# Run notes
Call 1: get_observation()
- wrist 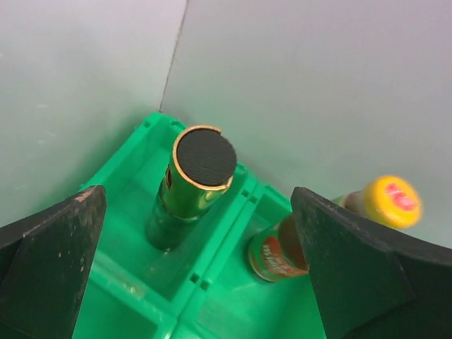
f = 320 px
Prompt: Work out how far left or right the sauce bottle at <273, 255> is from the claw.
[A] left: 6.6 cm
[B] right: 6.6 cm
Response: B

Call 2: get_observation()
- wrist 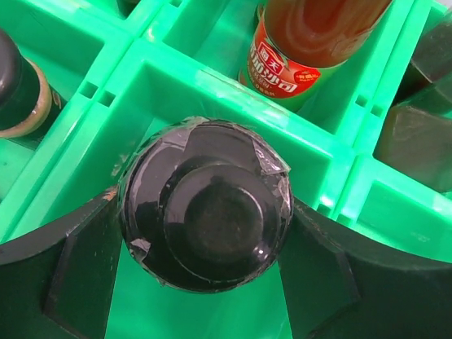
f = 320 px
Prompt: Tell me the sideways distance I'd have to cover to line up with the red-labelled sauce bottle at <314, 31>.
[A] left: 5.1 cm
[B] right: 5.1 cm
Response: B

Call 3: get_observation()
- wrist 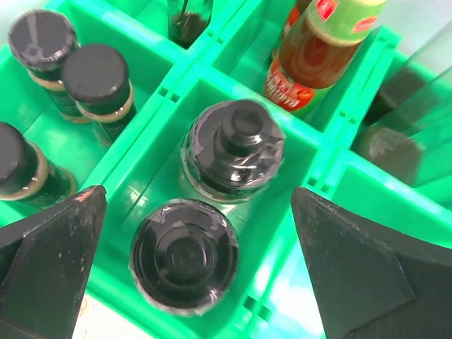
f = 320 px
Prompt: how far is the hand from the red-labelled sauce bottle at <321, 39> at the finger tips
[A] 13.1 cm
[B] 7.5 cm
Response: A

